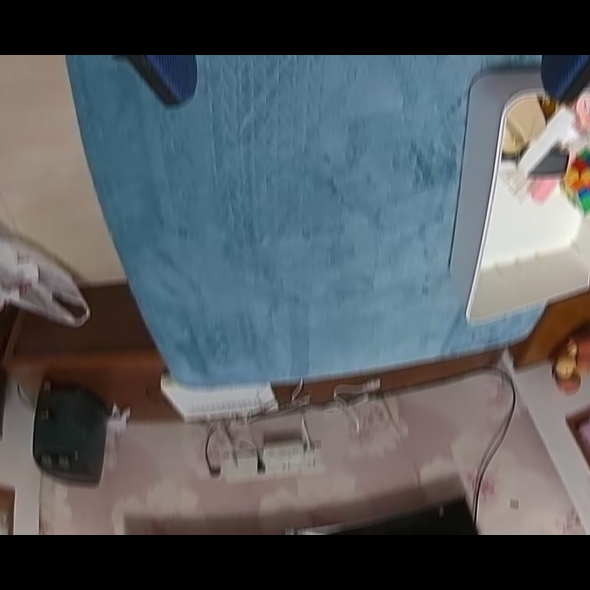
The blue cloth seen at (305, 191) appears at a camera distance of 0.434m.
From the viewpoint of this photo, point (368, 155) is 0.406m away.
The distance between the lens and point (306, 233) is 0.478m.
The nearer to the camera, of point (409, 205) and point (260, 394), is point (409, 205).
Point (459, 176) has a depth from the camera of 0.437m.
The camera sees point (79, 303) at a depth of 1.306m.
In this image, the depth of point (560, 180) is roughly 0.447m.
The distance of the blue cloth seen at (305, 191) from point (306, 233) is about 0.059m.
